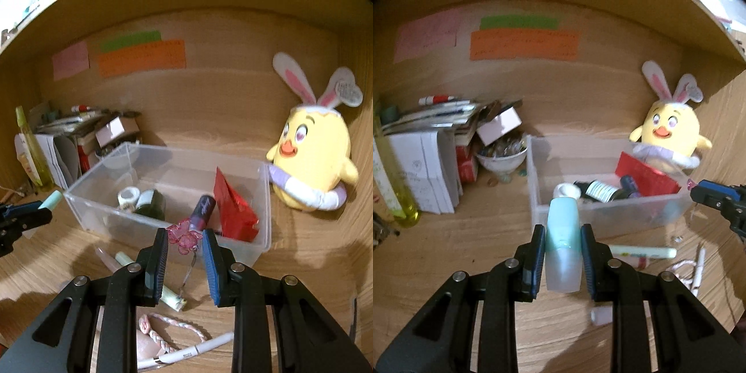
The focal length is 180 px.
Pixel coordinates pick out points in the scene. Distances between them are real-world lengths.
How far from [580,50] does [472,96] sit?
234mm

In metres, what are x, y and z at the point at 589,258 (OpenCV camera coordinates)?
(0.015, 0.036, 0.083)

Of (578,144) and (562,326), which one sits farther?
(578,144)

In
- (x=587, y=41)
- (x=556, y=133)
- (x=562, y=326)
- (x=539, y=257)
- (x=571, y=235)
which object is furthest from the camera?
(x=556, y=133)

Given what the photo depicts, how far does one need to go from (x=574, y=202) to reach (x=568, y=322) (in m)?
0.128

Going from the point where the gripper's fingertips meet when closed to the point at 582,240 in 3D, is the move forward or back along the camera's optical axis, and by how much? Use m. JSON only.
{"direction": "back", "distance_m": 0.027}

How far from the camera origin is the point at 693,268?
0.187m

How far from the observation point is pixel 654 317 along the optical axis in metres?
0.052

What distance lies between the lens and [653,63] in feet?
0.973

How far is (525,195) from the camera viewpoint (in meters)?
0.288

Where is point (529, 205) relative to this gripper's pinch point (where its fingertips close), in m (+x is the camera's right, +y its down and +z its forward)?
(-0.049, -0.004, 0.143)

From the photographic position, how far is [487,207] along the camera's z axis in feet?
0.846

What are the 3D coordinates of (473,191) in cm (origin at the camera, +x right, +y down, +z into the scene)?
(-15.0, 0.9, 28.0)

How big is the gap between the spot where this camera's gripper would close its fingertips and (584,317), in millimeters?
108

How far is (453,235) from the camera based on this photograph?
0.209 m

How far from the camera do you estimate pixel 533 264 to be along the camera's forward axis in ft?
0.259

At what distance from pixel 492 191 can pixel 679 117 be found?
0.411 metres

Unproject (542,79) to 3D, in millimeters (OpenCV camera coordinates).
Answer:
(-35, -212, 303)

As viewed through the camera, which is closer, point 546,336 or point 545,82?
point 546,336

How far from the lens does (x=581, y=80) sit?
12.79 inches

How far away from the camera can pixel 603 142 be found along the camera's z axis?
30.6 cm

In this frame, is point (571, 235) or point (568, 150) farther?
point (568, 150)

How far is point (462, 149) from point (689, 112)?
0.467 metres

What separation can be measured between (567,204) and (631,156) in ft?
0.758

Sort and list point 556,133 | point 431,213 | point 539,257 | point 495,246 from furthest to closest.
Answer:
point 556,133 → point 431,213 → point 495,246 → point 539,257

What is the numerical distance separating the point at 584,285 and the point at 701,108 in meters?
0.481

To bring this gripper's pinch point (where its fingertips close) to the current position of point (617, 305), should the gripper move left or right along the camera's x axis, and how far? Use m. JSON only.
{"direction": "right", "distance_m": 0.019}
